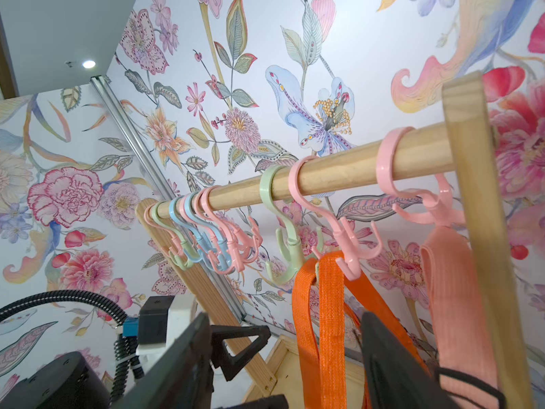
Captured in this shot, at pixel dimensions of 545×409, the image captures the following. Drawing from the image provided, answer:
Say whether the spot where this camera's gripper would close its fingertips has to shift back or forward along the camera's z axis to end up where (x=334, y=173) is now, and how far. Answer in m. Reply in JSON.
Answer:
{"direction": "forward", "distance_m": 0.076}

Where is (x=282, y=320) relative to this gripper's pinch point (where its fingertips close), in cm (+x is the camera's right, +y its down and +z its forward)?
(3.2, 32.8, 71.2)

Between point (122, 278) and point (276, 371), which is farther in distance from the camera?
point (122, 278)

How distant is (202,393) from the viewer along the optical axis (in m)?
0.089

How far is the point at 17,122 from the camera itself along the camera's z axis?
61.9 cm

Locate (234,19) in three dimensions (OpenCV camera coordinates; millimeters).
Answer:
(-61, -279, 362)

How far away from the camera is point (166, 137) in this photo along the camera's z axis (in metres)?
0.673

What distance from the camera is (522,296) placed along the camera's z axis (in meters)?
0.305

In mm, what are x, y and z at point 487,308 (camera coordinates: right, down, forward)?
(140, 63, 143)

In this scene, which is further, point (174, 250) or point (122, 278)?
point (122, 278)

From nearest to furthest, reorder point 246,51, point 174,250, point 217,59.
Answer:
point 246,51
point 217,59
point 174,250

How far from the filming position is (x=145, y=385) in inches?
2.57

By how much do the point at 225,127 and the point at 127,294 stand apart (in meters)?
0.596

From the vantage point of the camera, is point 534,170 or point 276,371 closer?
point 534,170

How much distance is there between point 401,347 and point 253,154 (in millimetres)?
448

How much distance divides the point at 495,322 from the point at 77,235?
2.885ft

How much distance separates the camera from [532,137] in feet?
0.731

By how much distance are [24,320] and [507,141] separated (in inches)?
39.57

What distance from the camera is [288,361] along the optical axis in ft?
2.265

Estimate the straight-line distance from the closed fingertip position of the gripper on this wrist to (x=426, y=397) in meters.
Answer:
0.052

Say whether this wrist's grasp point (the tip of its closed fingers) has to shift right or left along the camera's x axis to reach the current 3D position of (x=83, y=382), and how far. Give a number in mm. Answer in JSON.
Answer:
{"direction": "left", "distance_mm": 164}

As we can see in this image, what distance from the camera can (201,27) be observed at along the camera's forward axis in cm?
40.8

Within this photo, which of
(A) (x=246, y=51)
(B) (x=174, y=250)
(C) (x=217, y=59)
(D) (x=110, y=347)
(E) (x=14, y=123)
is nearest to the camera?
(A) (x=246, y=51)

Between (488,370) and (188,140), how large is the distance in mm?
652

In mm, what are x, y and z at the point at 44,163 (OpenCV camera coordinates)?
(-613, -104, 647)

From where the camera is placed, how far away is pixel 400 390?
0.066 metres

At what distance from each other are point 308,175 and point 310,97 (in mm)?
211
